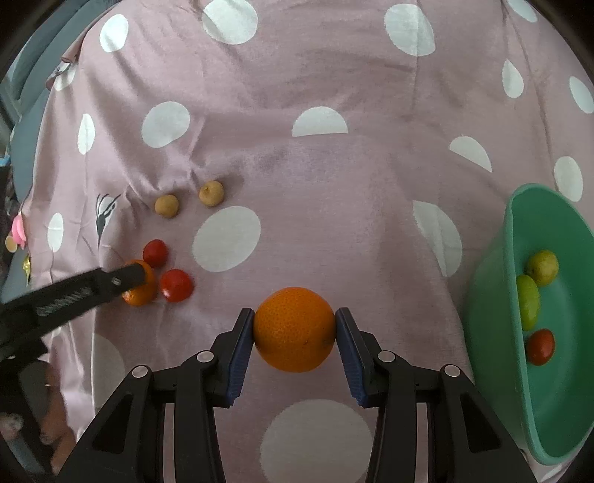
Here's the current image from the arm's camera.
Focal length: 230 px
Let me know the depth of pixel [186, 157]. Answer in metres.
0.21 metres.
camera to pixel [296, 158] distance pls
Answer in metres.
0.21 metres.
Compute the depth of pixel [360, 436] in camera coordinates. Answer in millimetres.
103 millimetres.
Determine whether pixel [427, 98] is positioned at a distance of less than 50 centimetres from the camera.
Yes.
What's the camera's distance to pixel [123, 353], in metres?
0.16 metres.
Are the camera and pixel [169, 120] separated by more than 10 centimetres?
Yes.
